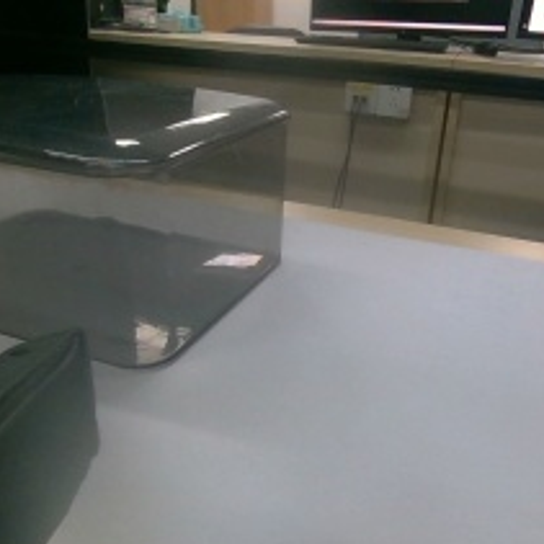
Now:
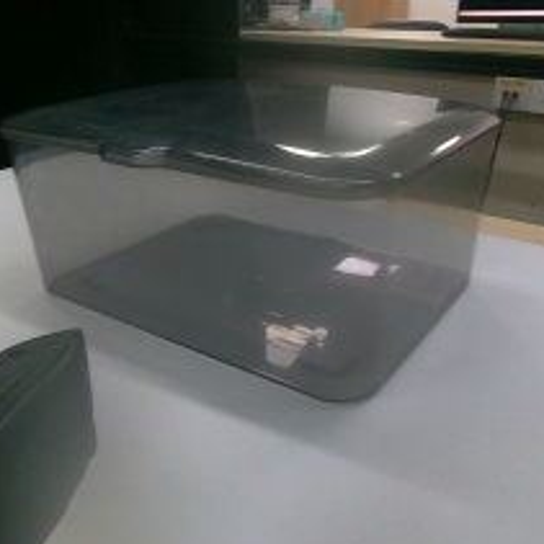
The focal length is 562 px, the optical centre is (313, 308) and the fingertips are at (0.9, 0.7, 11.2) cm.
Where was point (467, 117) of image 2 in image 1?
[257, 109]
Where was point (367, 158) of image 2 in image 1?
[143, 142]
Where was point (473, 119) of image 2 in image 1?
[261, 111]
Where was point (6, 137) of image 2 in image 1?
out of view
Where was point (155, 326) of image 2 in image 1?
out of view
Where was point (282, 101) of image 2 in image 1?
[85, 94]
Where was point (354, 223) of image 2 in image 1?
[130, 200]
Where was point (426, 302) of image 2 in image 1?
[228, 278]
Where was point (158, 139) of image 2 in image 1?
out of view
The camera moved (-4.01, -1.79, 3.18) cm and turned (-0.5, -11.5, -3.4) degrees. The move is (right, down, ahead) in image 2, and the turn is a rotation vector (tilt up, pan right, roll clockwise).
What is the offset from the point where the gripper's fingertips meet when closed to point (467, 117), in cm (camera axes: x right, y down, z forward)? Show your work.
In image 1: (257, 109)
Lens distortion: small
Without the rotation = (257, 109) rotated by (0.5, 11.5, 3.4) degrees = (382, 103)
Shift in x = 382 - 467 = -85 px
Pixels from centre = 382 - 313 = 69 px
Depth = (focal length × move right - pixels from centre × move ahead) / shift = (562 × (-4.01) - 69 × 3.18) / (-85) = (-2253.62 - 219.42) / (-85) = -2473.04 / (-85) = 29.1 cm
Right of the camera = (x - centre x) × depth / focal length = (467 - 313) × 29.1 / 562 = 8.0 cm
Down from the camera = (y - centre y) × depth / focal length = (117 - 308) × 29.1 / 562 = -9.9 cm
From the fingertips = (right, down, depth) - fingertips = (8.0, -9.9, 29.1) - (0.9, 0.7, 11.2) = (7.1, -10.6, 17.9) cm
Would the fingertips close on that exact spot? no
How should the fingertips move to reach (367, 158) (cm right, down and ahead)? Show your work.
In image 1: (143, 142)
Lens distortion: small
Without the rotation = (143, 142) rotated by (0.5, 11.5, 3.4) degrees = (270, 137)
Shift in x = 270 - 367 = -97 px
Pixels from centre = 270 - 313 = -43 px
Depth = (focal length × move right - pixels from centre × move ahead) / shift = (562 × (-4.01) - (-43) × 3.18) / (-97) = (-2253.62 - (-136.74)) / (-97) = -2116.88 / (-97) = 21.8 cm
Right of the camera = (x - centre x) × depth / focal length = (367 - 313) × 21.8 / 562 = 2.1 cm
Down from the camera = (y - centre y) × depth / focal length = (158 - 308) × 21.8 / 562 = -5.8 cm
From the fingertips = (right, down, depth) - fingertips = (2.1, -5.8, 21.8) - (0.9, 0.7, 11.2) = (1.2, -6.5, 10.6) cm
Would the fingertips close on that exact spot? no
